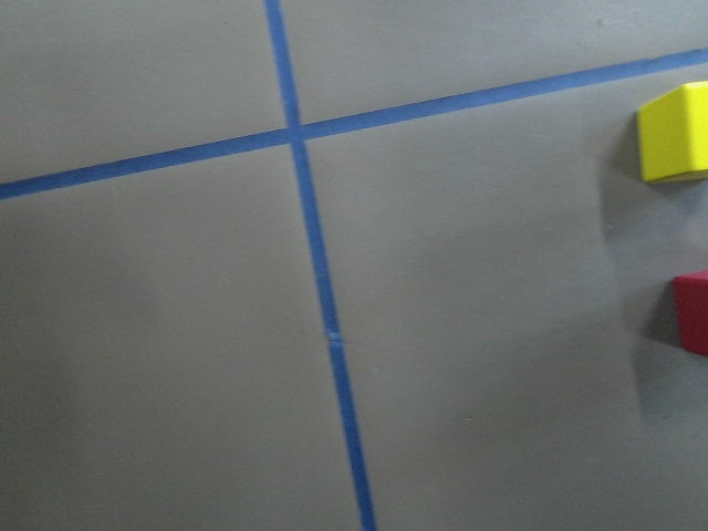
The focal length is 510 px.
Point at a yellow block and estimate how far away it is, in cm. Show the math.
Position in the image: (672, 122)
Endpoints: (672, 91), (672, 180)
Apparent size = 180 - 91 = 89 px
Real size ≈ 5.4 cm
Depth = focal length * real size / apparent size = 510 * 5.4 / 89 = 30.9 cm
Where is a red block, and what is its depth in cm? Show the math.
Position in the image: (689, 287)
Endpoints: (690, 273), (690, 351)
Apparent size = 351 - 273 = 78 px
Real size ≈ 5.2 cm
Depth = focal length * real size / apparent size = 510 * 5.2 / 78 = 34.0 cm
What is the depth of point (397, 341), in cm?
33.7
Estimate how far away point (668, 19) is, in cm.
34.1
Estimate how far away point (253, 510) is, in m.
0.33
